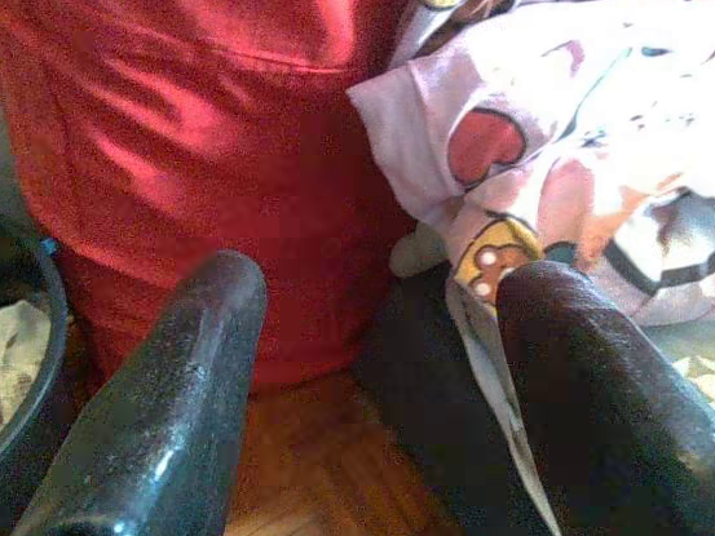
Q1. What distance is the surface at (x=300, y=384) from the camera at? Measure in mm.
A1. Maybe 711mm.

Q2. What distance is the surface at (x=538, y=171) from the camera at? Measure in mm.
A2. Maybe 389mm.

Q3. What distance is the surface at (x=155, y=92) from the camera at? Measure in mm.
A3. Maybe 333mm.

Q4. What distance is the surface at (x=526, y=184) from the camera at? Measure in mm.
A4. Maybe 386mm.

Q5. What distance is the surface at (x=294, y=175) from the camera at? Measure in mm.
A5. Maybe 440mm.

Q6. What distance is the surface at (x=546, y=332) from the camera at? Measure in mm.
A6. Maybe 83mm.

